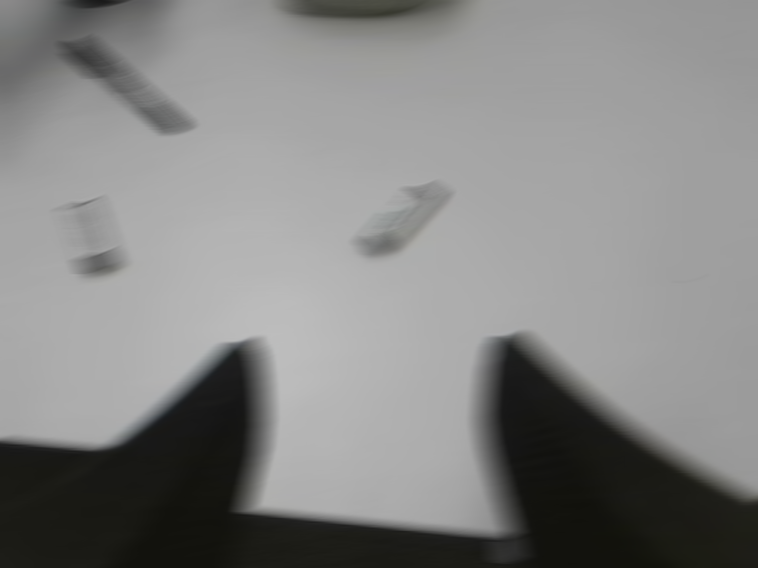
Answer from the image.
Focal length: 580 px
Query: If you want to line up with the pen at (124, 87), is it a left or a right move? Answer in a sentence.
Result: Relative to my fingers, the pen at (124, 87) is on my left.
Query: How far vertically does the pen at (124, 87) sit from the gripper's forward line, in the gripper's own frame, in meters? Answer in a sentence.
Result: From the hand camera's perspective, the pen at (124, 87) is offset from the gripper centerline by 0.009 meters up.
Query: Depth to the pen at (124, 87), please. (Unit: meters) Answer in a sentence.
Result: The range from the camera to the pen at (124, 87) is 0.457 meters.
